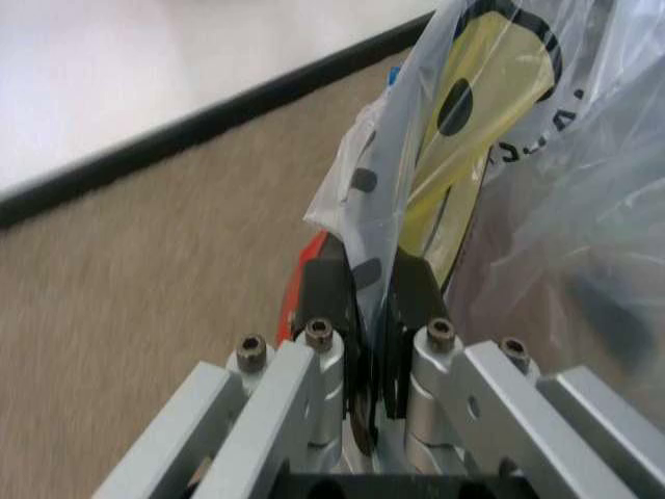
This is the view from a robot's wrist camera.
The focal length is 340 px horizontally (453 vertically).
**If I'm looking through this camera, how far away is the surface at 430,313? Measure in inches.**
The depth is 3.9 inches.

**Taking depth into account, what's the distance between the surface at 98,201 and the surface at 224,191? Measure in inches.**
My estimate is 7.2 inches.

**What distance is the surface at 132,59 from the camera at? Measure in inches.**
That's 15.7 inches.

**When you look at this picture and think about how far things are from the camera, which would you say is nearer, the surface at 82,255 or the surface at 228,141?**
Closer: the surface at 82,255

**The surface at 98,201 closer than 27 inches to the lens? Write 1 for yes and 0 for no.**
1

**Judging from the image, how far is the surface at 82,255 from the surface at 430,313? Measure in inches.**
Around 21.2 inches.

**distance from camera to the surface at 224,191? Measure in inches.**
21.3 inches.

